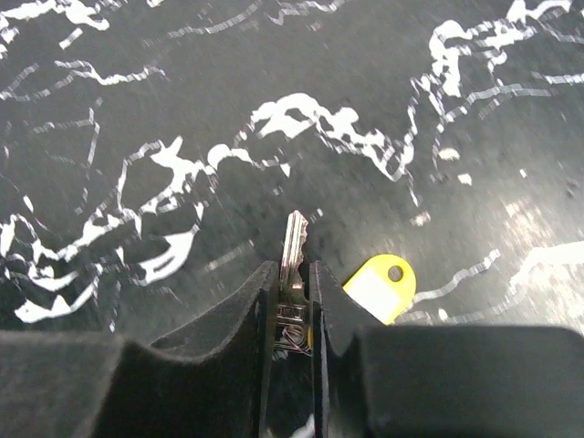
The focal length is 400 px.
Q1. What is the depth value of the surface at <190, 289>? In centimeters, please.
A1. 15.8 cm

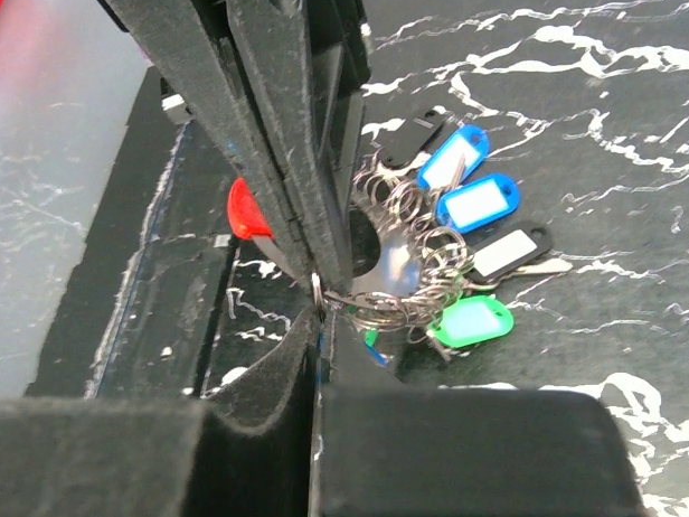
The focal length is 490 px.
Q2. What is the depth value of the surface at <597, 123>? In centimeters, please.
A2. 25.7 cm

